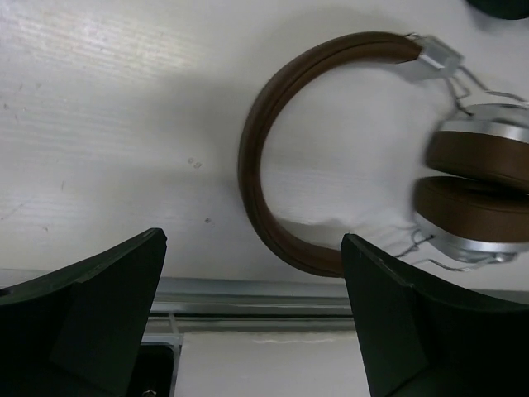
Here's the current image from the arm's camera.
(1) Starting at the ear cup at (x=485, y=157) in the picture, which horizontal direction leads toward the brown headband, left or right?
A: right
B: left
Solution: B: left
(2) If the image were rotated 180 degrees, which side of the ear cup would the brown headband be on, right or left?
A: left
B: right
Solution: B: right
